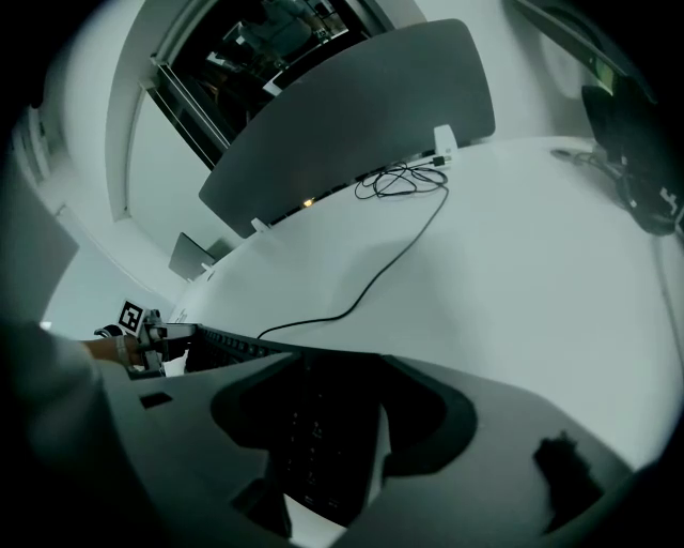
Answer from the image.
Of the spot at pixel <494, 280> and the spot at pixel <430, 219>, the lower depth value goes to the spot at pixel <494, 280>.
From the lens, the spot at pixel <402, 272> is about 15.3 cm away.
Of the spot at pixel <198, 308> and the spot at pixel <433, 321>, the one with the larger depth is the spot at pixel <198, 308>.
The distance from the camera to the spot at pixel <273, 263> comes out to 31.6 cm.
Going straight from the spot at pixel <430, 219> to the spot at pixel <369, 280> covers 10.5 cm.
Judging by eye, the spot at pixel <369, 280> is 16.7 cm from the camera.
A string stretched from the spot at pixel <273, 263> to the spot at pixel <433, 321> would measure 30.3 cm.
